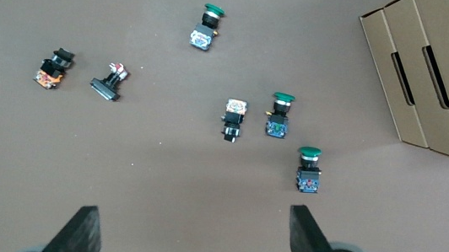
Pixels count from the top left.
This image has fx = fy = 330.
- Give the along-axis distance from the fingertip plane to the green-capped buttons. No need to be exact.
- About 415 mm.
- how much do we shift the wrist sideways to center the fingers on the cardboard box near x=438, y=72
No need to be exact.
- Right: 302 mm.
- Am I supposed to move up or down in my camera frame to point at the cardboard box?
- Up.
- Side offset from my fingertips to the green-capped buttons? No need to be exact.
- Right: 131 mm.
